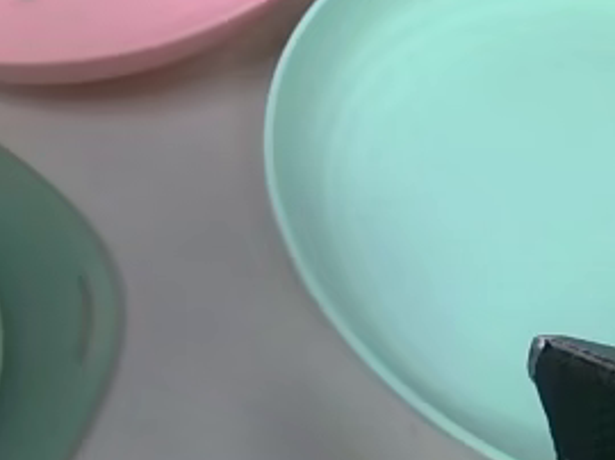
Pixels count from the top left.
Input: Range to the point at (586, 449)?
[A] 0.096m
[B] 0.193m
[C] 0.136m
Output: A
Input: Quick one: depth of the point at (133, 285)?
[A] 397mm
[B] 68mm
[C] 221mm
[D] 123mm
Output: C
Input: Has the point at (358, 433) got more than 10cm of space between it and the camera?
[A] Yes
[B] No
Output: A
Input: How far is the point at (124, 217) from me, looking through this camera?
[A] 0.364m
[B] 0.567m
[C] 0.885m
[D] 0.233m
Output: D
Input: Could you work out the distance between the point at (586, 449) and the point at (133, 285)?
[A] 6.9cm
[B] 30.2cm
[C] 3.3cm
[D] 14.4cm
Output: D
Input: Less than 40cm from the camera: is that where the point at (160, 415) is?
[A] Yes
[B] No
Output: A
